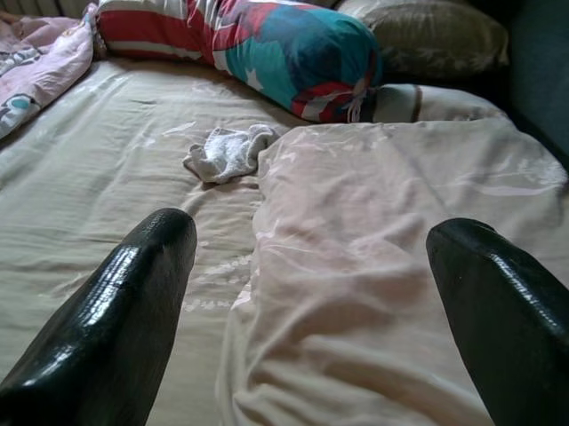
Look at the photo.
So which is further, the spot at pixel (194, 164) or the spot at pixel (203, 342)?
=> spot at pixel (194, 164)
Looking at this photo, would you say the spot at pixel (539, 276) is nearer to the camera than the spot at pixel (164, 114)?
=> Yes.
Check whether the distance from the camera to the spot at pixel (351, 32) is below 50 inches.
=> Yes.
